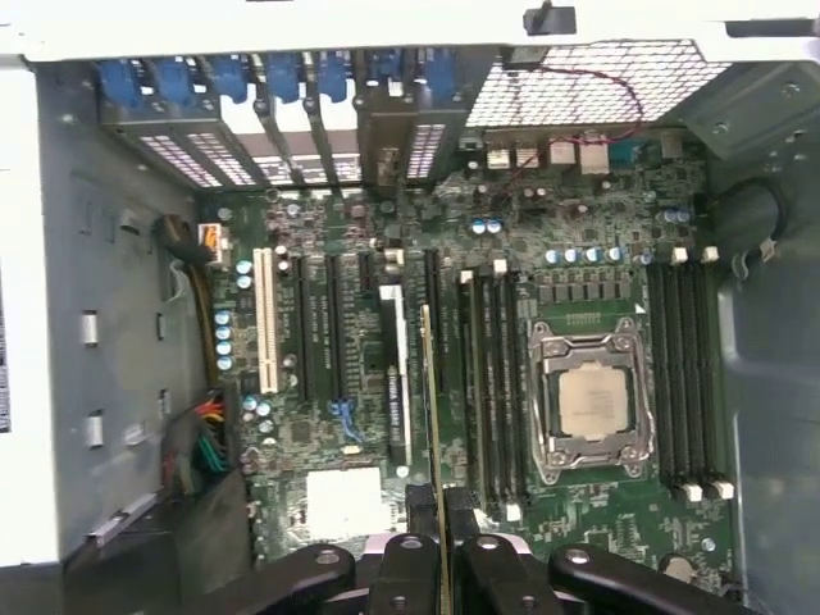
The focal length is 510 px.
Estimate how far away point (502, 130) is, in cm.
28.8
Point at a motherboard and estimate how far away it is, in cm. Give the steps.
Pixel: (561, 281)
Edge pixels: (243, 415), (717, 360)
Size in pixels = sqrt((717 - 243)^2 + (415 - 360)^2) = 477 px
Actual size ≈ 30.3 cm
Depth = focal length * actual size / size in pixels = 510 * 30.3 / 477 = 32.4 cm
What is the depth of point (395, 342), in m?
0.25
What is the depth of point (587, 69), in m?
0.22
